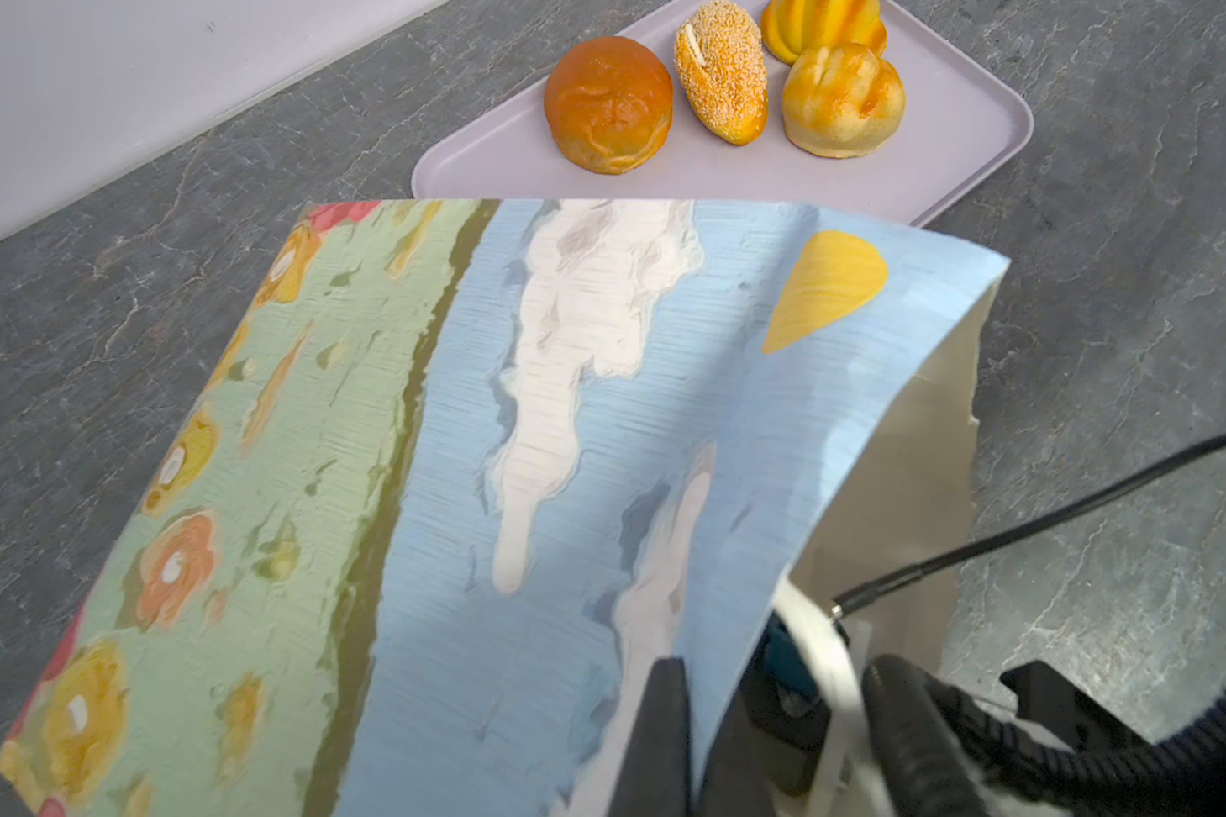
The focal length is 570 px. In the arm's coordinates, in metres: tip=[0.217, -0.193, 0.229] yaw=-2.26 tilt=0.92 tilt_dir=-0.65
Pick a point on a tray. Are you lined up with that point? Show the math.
Tray: at (967, 118)
Where the gripper would land if lowered vertically: (696, 676)
Offset right in the picture ≈ 0.204 m
Offset up in the picture ≈ 0.334 m
Picture right, in the arm's axes = (cos(yaw), sin(yaw)) = (cos(-2.26), sin(-2.26)) = (-0.636, -0.772)
Picture up, in the arm's axes = (-sin(yaw), cos(yaw)) = (0.772, -0.636)
Move = offset right × picture right + offset up × picture up = 0.204 × (-0.636, -0.772) + 0.334 × (0.772, -0.636) = (0.128, -0.370) m
Goal = tip + move = (0.217, -0.193) + (0.128, -0.370) = (0.345, -0.563) m
Length of the move = √(0.128² + (-0.370)²) = 0.392 m
Lined up (within 0.02 m)? 0.392 ≥ 0.02, so no
